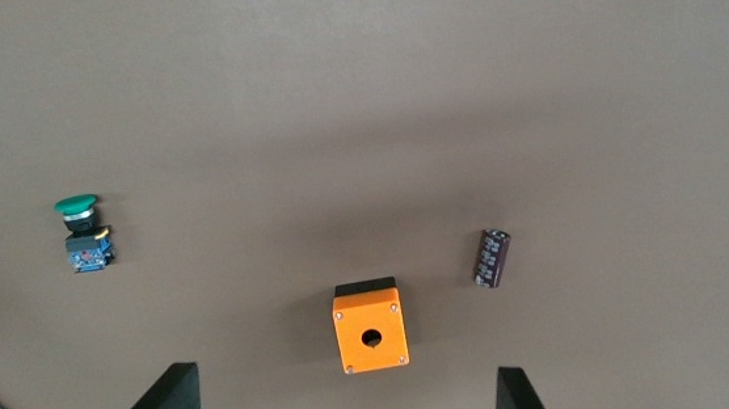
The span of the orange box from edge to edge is 74 mm.
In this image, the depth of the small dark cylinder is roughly 570 mm.
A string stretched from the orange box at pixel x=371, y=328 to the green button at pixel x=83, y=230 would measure 322 mm.
